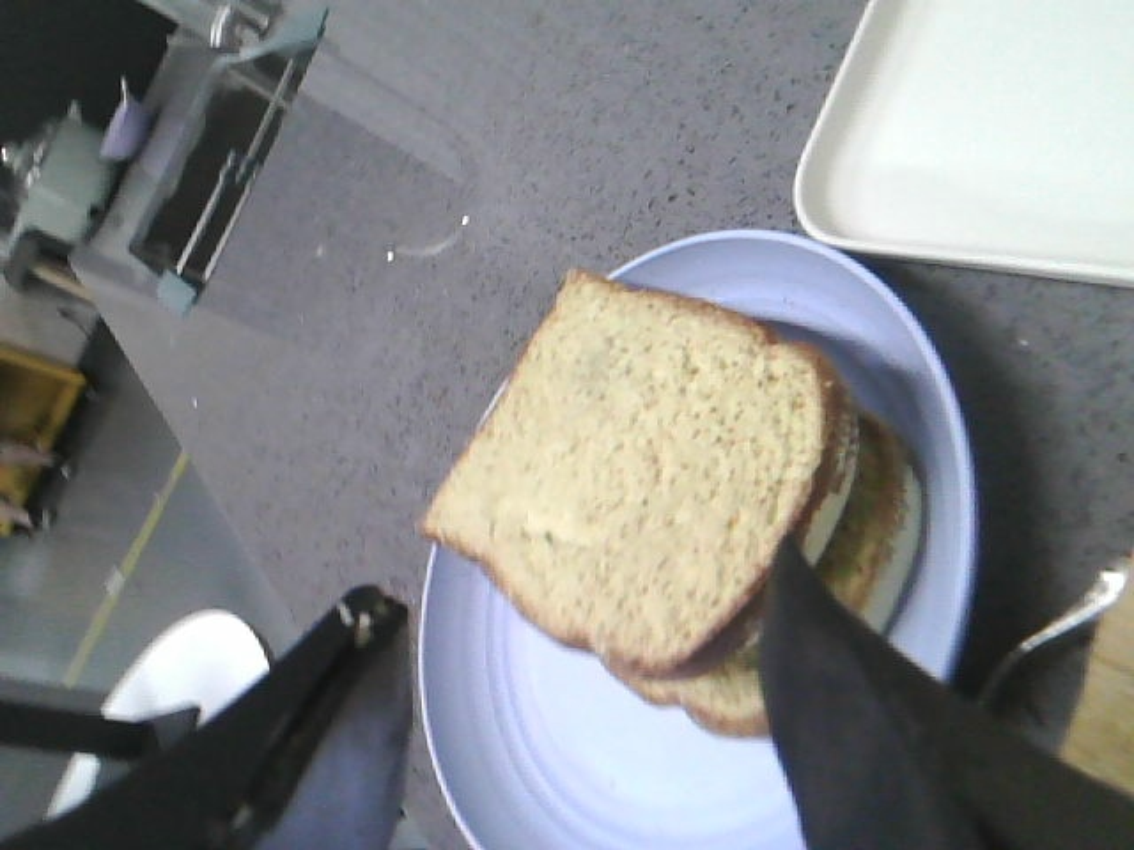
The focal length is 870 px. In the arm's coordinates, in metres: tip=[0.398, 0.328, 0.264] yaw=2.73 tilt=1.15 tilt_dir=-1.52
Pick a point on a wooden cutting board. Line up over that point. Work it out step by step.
Wooden cutting board: at (1101, 739)
Where the gripper would land: (1032, 788)
Offset right in the picture ≈ 0.022 m
Offset up in the picture ≈ 0.004 m
Picture right, in the arm's axes = (cos(yaw), sin(yaw)) = (cos(2.73), sin(2.73)) = (-0.916, 0.400)
Picture up, in the arm's axes = (-sin(yaw), cos(yaw)) = (-0.400, -0.916)
Move = offset right × picture right + offset up × picture up = 0.022 × (-0.916, 0.400) + 0.004 × (-0.400, -0.916) = (-0.022, 0.005) m
New position = tip + move = (0.398, 0.328) + (-0.022, 0.005) = (0.376, 0.333) m
Length of the move = √((-0.022)² + 0.005²) = 0.023 m
Lined up already (within 0.02 m)? 0.023 ≥ 0.02, so no
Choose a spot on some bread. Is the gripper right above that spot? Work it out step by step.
Bread: at (656, 443)
Where the gripper would land: (1032, 788)
Offset right in the picture ≈ -0.053 m
Offset up in the picture ≈ 0.091 m
Picture right, in the arm's axes = (cos(yaw), sin(yaw)) = (cos(2.73), sin(2.73)) = (-0.916, 0.400)
Picture up, in the arm's axes = (-sin(yaw), cos(yaw)) = (-0.400, -0.916)
Move = offset right × picture right + offset up × picture up = -0.053 × (-0.916, 0.400) + 0.091 × (-0.400, -0.916) = (0.012, -0.105) m
New position = tip + move = (0.398, 0.328) + (0.012, -0.105) = (0.410, 0.223) m
Length of the move = √(0.012² + (-0.105)²) = 0.106 m
Lined up (within 0.02 m)? 0.106 ≥ 0.02, so no
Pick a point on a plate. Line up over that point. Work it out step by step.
Plate: at (553, 760)
Where the gripper would land: (1032, 788)
Offset right in the picture ≈ -0.156 m
Offset up in the picture ≈ 0.031 m
Picture right, in the arm's axes = (cos(yaw), sin(yaw)) = (cos(2.73), sin(2.73)) = (-0.916, 0.400)
Picture up, in the arm's axes = (-sin(yaw), cos(yaw)) = (-0.400, -0.916)
Move = offset right × picture right + offset up × picture up = -0.156 × (-0.916, 0.400) + 0.031 × (-0.400, -0.916) = (0.130, -0.091) m
New position = tip + move = (0.398, 0.328) + (0.130, -0.091) = (0.528, 0.237) m
Length of the move = √(0.130² + (-0.091)²) = 0.159 m
Lined up already (within 0.02 m)? 0.159 ≥ 0.02, so no
